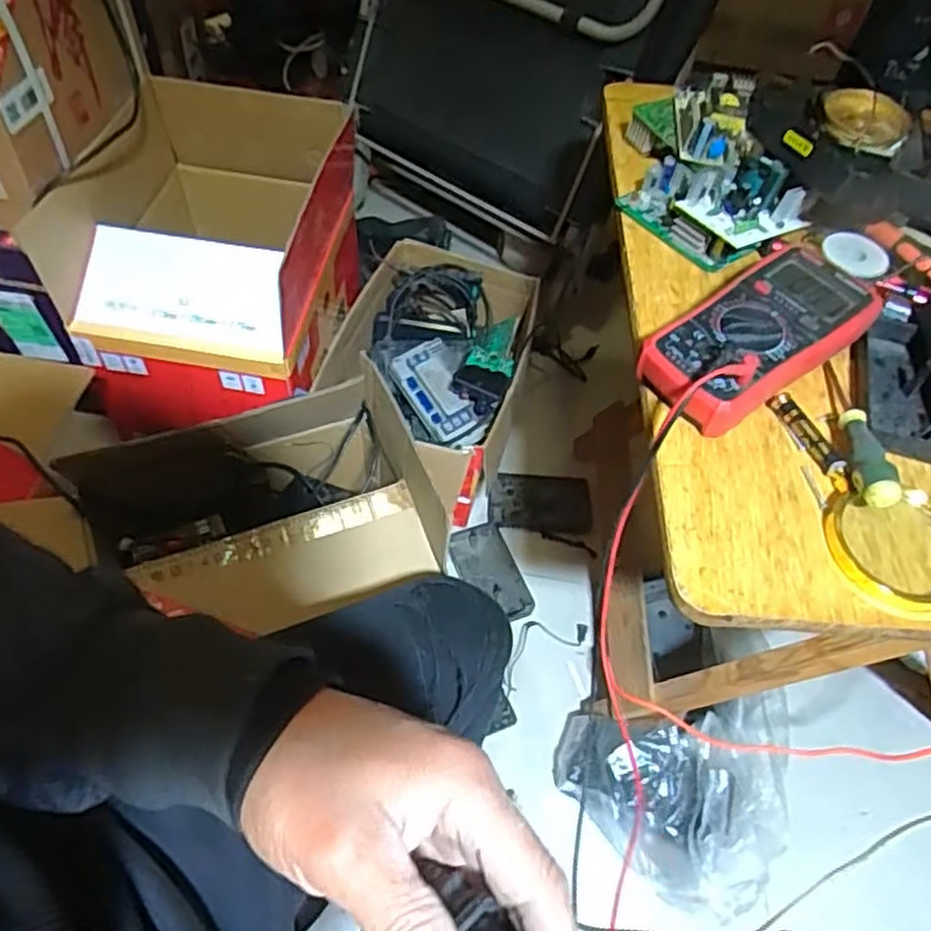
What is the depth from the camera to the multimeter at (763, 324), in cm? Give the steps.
Edge pixels: (663, 402), (844, 272)
Physical size across the view ≈ 16.9 cm
Size in the image = √((844 - 663)² + (402 - 272)²) = 223 px
Focal length ≈ 720 px
Depth = focal length × physical size / size in the image = 720 × 16.9 / 223 = 54.6 cm
